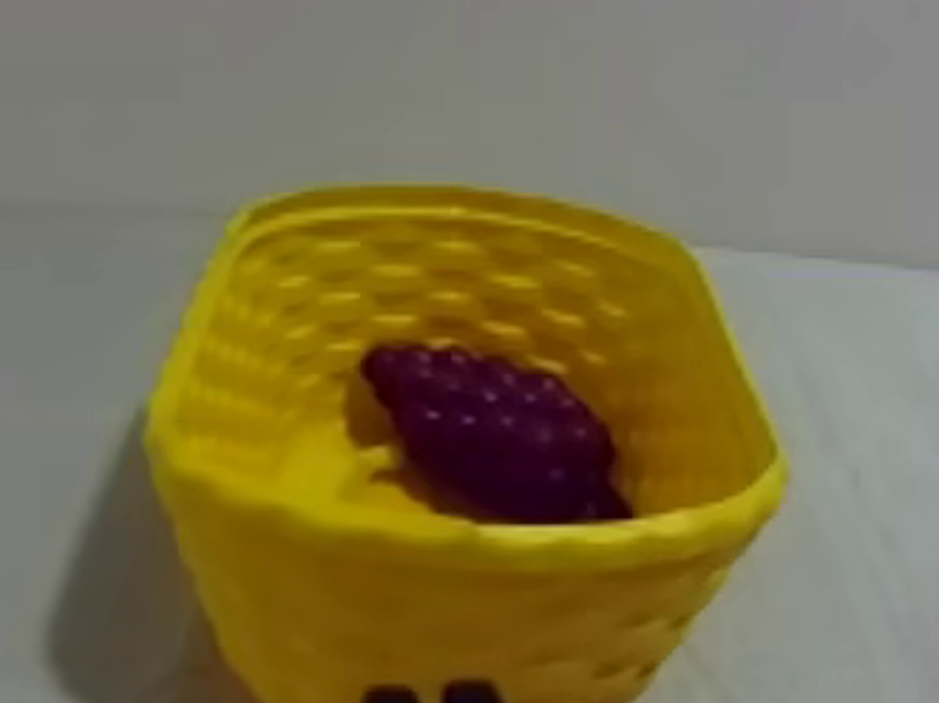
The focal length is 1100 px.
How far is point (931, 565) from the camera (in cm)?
42.1
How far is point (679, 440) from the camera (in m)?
0.401
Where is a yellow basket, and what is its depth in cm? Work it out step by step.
Pixel: (302, 602)
Endpoints: (147, 456), (785, 481)
Apparent size = sqrt((785 - 147)^2 + (481 - 456)^2) = 638 px
True size ≈ 18.0 cm
Distance = focal length * true size / apparent size = 1100 * 18.0 / 638 = 31.0 cm
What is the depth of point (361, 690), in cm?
31.6
